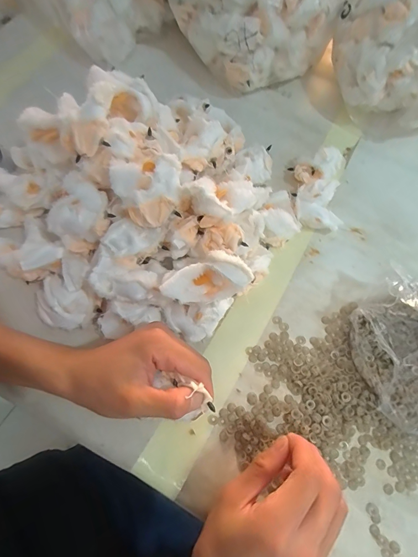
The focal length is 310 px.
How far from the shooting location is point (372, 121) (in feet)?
1.424

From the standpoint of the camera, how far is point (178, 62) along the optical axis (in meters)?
0.477

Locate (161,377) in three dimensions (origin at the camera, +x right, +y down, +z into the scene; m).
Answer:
(-0.040, 0.084, 0.265)

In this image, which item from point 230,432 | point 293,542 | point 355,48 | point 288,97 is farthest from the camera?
point 288,97

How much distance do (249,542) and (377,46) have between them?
1.696ft

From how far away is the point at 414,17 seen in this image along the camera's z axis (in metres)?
0.362

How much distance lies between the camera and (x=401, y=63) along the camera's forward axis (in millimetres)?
363

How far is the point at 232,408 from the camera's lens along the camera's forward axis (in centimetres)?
31.0

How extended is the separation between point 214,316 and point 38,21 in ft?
1.737

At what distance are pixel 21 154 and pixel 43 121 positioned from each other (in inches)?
2.73

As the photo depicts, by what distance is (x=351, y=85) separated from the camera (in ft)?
1.335

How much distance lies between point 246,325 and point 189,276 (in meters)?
0.099

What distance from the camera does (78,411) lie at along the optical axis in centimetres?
30.3

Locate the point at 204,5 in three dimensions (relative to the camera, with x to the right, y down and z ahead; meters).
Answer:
(-0.006, -0.341, 0.391)

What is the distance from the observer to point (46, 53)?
475 millimetres

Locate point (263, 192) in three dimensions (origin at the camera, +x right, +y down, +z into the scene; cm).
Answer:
(6.0, -9.5, 34.3)

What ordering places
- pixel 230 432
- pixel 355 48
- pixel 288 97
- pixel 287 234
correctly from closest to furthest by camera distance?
pixel 230 432 < pixel 287 234 < pixel 355 48 < pixel 288 97

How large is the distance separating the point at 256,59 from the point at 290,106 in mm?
86

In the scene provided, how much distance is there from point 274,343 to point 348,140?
1.026ft

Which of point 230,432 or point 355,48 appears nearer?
point 230,432

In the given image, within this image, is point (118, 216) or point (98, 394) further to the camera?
point (118, 216)

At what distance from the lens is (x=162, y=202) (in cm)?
29.5

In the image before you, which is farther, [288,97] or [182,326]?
[288,97]
